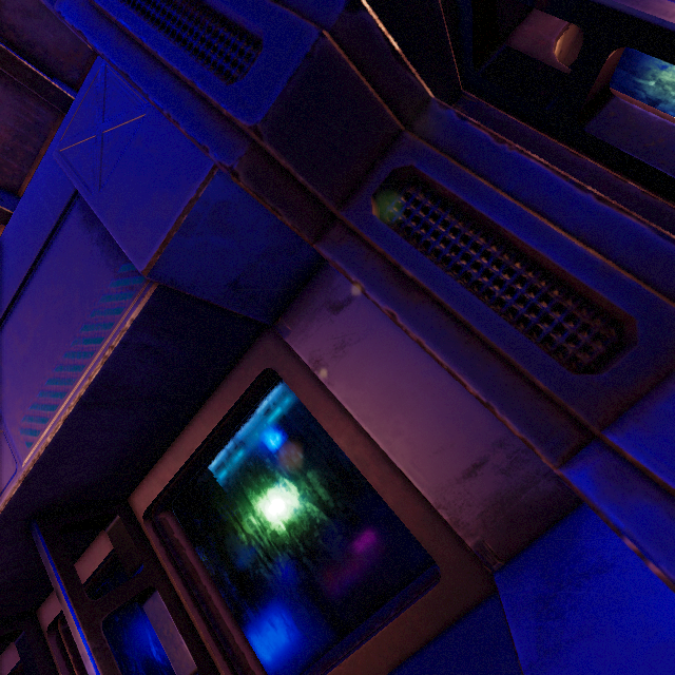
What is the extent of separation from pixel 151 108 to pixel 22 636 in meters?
3.11

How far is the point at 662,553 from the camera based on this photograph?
1.45 feet

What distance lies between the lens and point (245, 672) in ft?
5.42

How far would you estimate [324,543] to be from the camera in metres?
1.64

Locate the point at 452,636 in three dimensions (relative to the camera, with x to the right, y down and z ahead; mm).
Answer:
(408, 1057, 1193)

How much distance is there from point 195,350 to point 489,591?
1.48m

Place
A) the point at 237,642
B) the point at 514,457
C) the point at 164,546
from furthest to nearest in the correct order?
1. the point at 164,546
2. the point at 237,642
3. the point at 514,457

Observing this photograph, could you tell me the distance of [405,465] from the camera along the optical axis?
4.02 feet

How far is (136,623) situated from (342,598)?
1.45 metres

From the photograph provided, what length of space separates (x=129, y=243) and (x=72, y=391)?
2.33 ft

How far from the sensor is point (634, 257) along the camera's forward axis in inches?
22.0

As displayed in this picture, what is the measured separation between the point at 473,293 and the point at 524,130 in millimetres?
832

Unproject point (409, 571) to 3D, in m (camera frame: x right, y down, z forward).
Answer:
(0.32, 1.02, 1.48)

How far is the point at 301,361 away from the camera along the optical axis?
156cm

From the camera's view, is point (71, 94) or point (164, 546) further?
point (164, 546)

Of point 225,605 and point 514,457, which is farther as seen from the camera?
point 225,605

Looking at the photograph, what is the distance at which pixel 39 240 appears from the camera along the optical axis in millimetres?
1500

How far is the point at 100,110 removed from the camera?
3.91 ft

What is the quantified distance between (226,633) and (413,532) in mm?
1219

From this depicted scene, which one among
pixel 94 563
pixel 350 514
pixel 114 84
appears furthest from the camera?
pixel 94 563

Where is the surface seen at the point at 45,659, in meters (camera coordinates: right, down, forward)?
(-1.79, 1.97, 2.07)

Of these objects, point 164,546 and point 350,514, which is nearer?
point 350,514

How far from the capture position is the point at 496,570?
1.09 m
